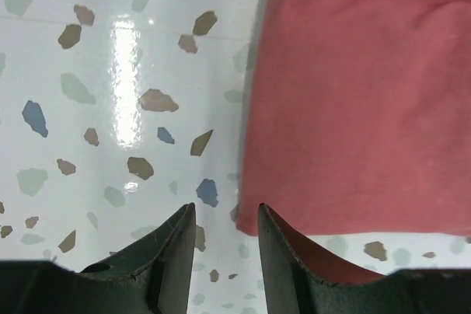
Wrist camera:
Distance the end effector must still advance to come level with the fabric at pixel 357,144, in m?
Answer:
approx. 0.046 metres
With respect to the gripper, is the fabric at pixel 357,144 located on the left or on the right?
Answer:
right
